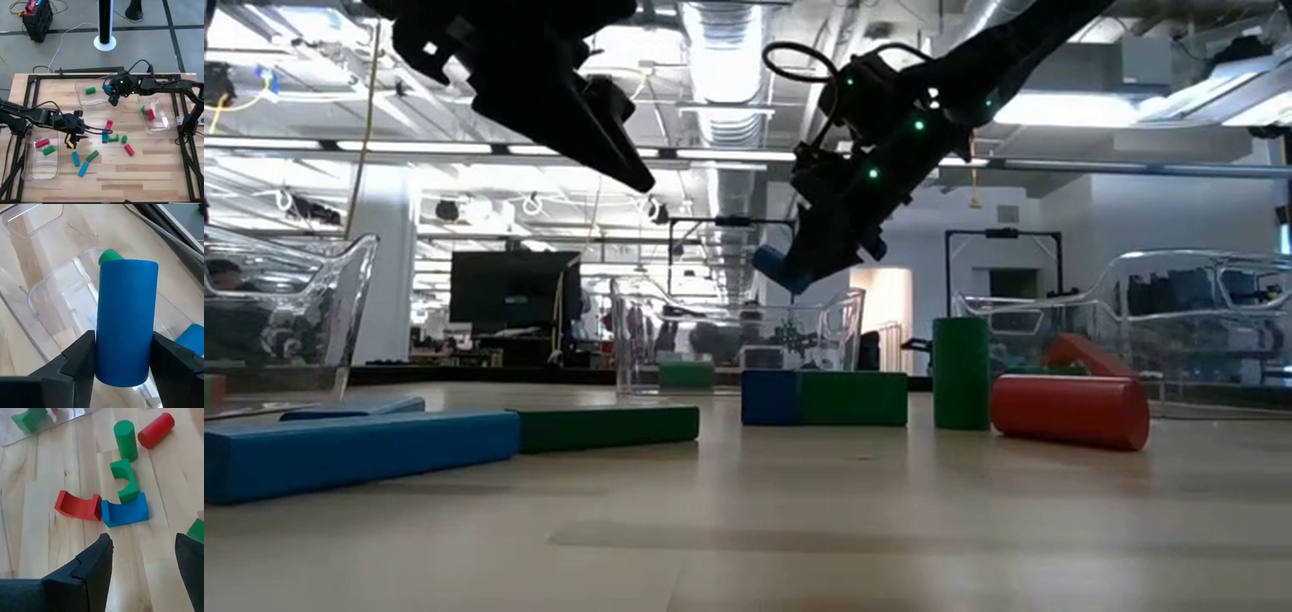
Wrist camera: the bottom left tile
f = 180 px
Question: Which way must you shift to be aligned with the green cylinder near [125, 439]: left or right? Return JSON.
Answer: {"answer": "left"}

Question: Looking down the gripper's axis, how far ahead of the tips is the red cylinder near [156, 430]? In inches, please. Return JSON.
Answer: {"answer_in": 9.0}

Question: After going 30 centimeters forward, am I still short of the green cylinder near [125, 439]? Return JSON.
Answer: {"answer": false}

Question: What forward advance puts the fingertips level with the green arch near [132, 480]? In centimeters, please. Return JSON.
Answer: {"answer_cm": 16.1}

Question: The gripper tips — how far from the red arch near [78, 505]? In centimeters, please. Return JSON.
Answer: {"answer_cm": 18.7}

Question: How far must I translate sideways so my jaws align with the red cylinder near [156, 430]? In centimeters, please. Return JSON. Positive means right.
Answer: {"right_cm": 3.7}

